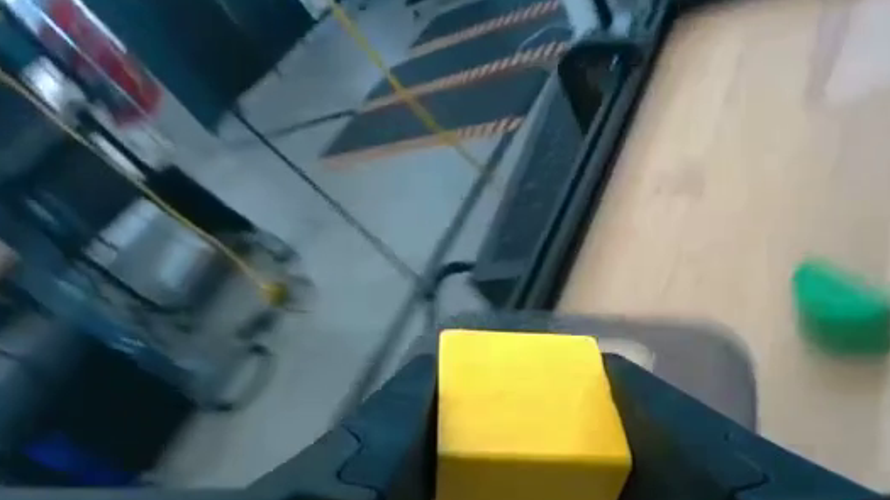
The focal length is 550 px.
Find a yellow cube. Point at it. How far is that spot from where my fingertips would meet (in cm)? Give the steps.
Where the fingertips would meet: pixel (518, 389), depth ≈ 11.0 cm
Yellow cube: pixel (526, 427), depth ≈ 8.6 cm
Ahead = object depth − fingertip depth = 8.6 − 11.0 = -2.4 cm
Right of the fingertips ≈ -0.1 cm
Down from the fingertips ≈ 0.2 cm
Total distance = √(ahead² + right² + down²) = √((-2.4)² + (-0.1)² + 0.2²) = 2.4 cm
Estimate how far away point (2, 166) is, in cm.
235.5
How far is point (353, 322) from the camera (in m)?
2.004
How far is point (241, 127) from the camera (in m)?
4.284
